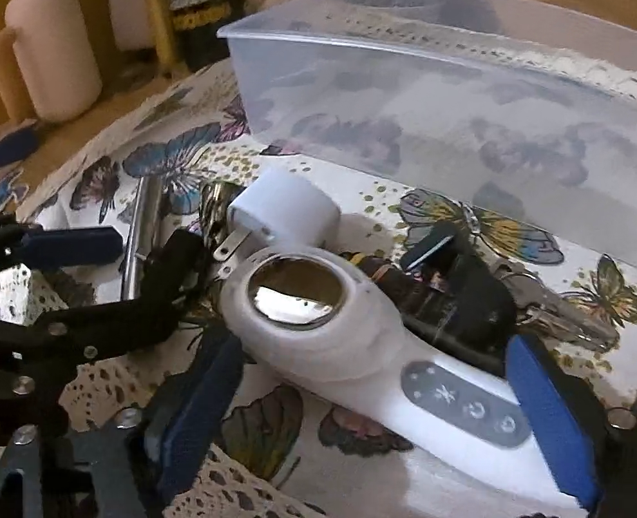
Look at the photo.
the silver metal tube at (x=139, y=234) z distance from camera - 7.1 in
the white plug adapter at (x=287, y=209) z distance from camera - 5.8 in
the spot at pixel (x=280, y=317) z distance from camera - 4.5 in
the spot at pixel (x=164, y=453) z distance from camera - 2.7 in
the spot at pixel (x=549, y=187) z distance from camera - 5.6 in
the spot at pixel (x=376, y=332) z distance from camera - 4.3 in
